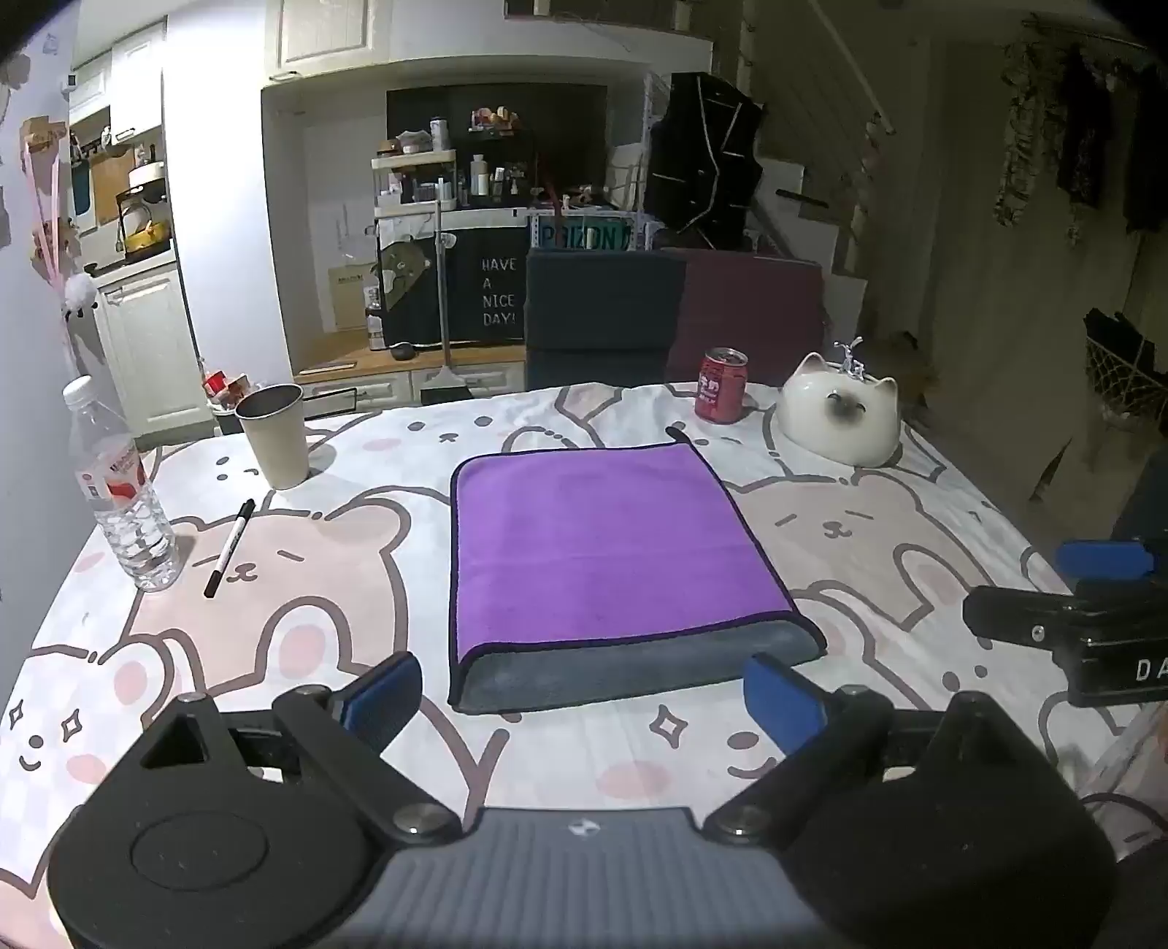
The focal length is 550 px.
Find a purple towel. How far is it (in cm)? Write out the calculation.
Location: (606, 555)
Edge pixels: (452, 588), (765, 559)
Span in pixels = sqrt((765 - 452)^2 + (588 - 559)^2) = 314 px
Physical span ≈ 28.9 cm
Depth = focal length * physical span / span in pixels = 550 * 28.9 / 314 = 50.6 cm
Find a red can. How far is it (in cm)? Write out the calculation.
Location: (723, 367)
Edge pixels: (697, 382), (745, 388)
Span in pixels = sqrt((745 - 697)^2 + (388 - 382)^2) = 48 px
Physical span ≈ 6.3 cm
Depth = focal length * physical span / span in pixels = 550 * 6.3 / 48 = 72.2 cm
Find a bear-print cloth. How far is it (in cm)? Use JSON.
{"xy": [338, 574], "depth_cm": 46.4}
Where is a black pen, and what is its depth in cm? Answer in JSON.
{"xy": [249, 505], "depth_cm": 52.8}
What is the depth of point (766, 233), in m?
1.957
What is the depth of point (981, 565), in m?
0.506
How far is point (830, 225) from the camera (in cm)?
194.4
